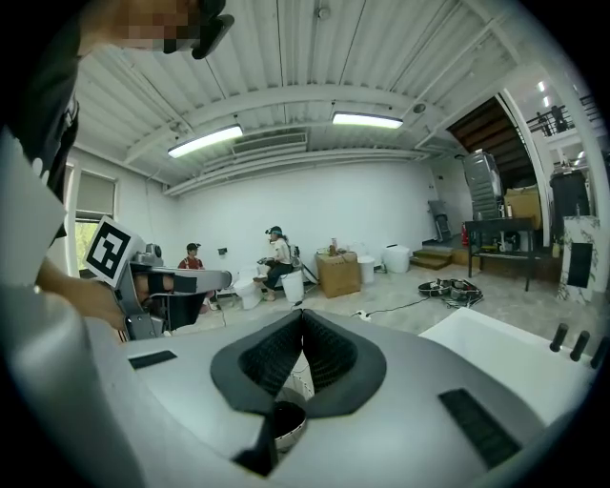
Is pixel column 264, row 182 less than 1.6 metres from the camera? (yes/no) No
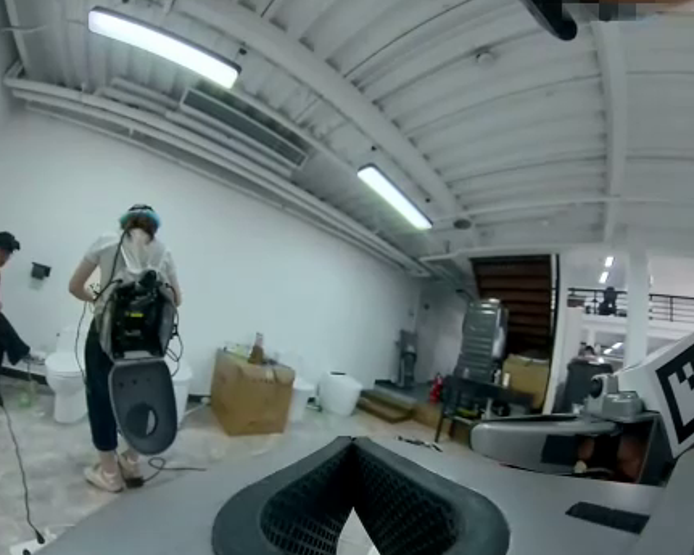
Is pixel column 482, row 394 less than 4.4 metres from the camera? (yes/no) Yes
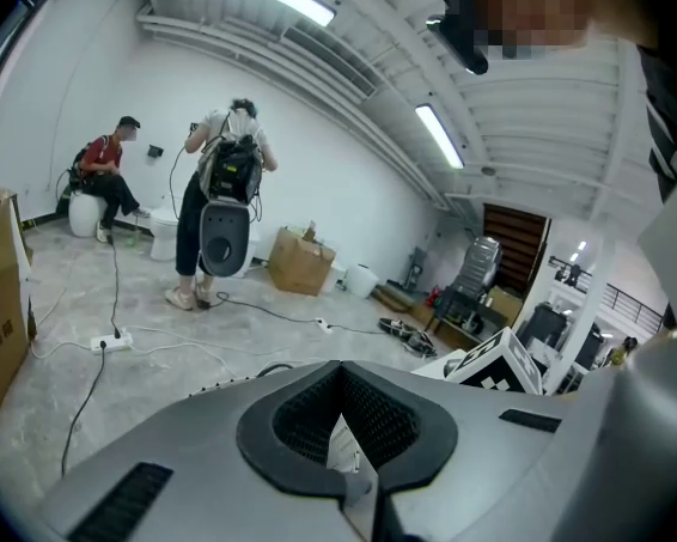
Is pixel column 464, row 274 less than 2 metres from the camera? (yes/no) No
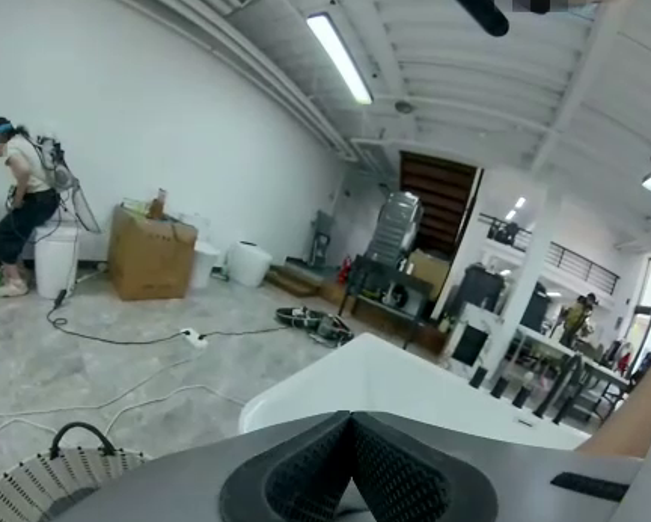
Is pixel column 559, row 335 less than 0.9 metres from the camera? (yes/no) No
